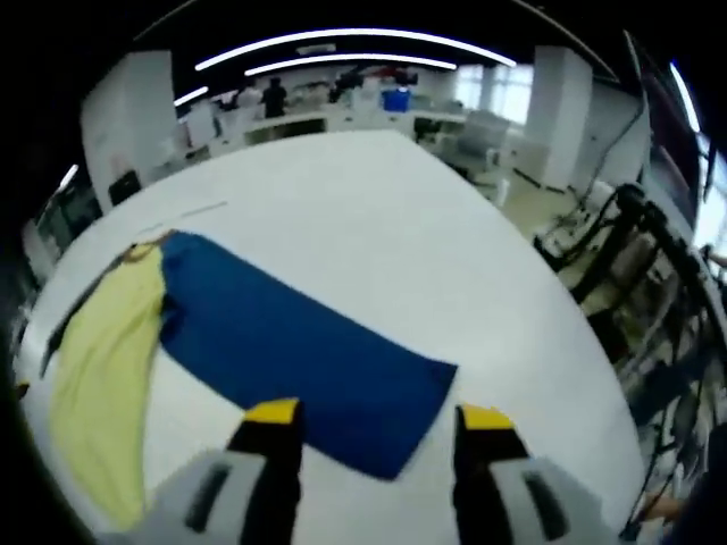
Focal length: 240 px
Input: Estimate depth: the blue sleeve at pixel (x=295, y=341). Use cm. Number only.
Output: 16.4
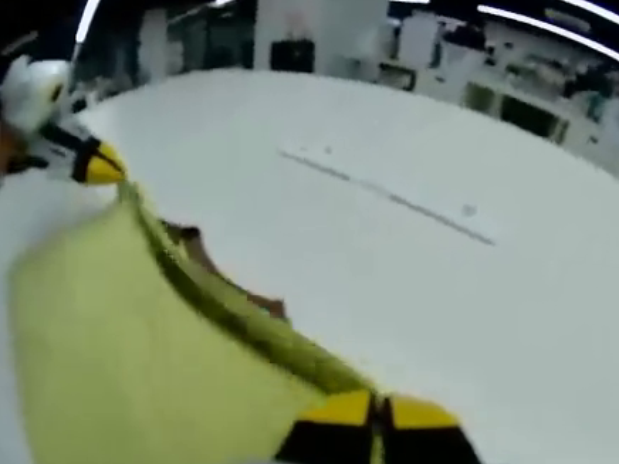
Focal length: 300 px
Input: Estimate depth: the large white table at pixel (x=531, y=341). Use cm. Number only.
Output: 15.4
